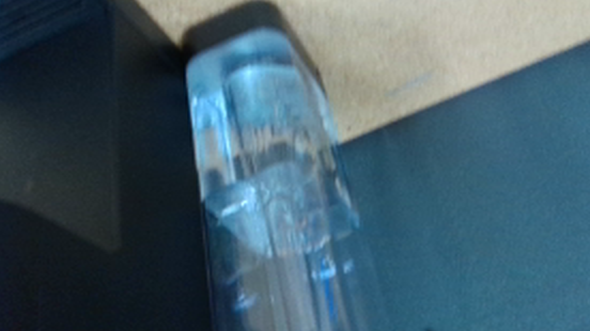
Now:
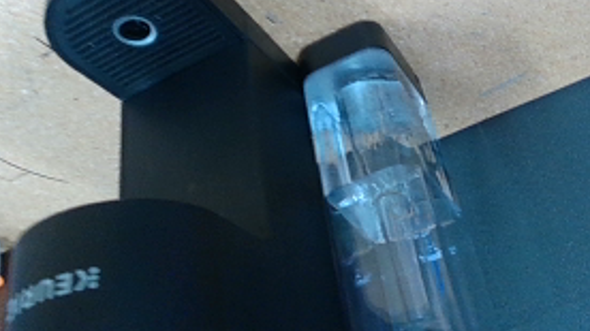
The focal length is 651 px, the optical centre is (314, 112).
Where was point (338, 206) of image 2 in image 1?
[220, 214]
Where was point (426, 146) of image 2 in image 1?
[325, 148]
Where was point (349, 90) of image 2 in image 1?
[238, 78]
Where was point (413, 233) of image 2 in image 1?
[305, 246]
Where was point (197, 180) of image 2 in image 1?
[36, 177]
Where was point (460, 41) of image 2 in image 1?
[366, 30]
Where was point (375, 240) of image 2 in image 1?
[261, 254]
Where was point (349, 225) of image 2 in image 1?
[233, 237]
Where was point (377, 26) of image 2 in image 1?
[273, 6]
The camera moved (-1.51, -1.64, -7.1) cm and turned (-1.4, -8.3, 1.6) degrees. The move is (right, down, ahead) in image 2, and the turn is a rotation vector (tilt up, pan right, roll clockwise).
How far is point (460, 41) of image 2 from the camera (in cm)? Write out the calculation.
In image 1: (366, 30)
Lens distortion: small
Without the rotation = (366, 30) rotated by (1.4, 8.3, -1.6) degrees = (460, 9)
Disparity in y = 9 - 41 = -32 px
Pixels from centre = 9 - 112 = -103 px
Depth = (focal length * move down - pixels from centre * move ahead) / disparity = (651 * (-1.64) - (-103) * (-7.1)) / (-32) = (-1067.64 - 731.3) / (-32) = -1798.94 / (-32) = 56.2 cm
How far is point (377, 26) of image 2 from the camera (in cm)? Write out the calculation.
In image 1: (273, 6)
Lens distortion: small
Without the rotation = (273, 6) rotated by (1.4, 8.3, -1.6) degrees = (364, -11)
Disparity in y = -11 - 26 = -37 px
Pixels from centre = -11 - 112 = -123 px
Depth = (focal length * move down - pixels from centre * move ahead) / disparity = (651 * (-1.64) - (-123) * (-7.1)) / (-37) = (-1067.64 - 873.3) / (-37) = -1940.94 / (-37) = 52.5 cm
